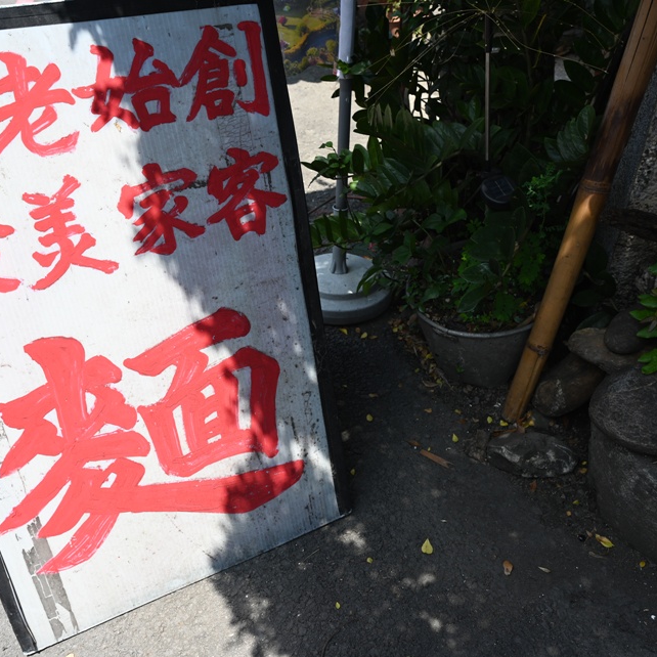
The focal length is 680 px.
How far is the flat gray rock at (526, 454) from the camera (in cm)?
150.3
